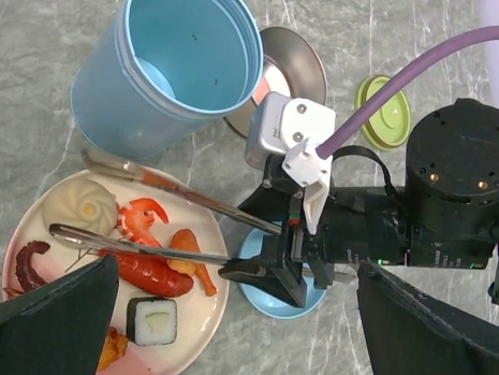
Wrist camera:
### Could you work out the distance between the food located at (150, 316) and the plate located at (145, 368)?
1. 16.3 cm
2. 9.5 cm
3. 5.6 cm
3

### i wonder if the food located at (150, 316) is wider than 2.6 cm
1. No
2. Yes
2

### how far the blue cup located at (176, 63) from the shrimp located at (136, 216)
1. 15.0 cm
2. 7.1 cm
1

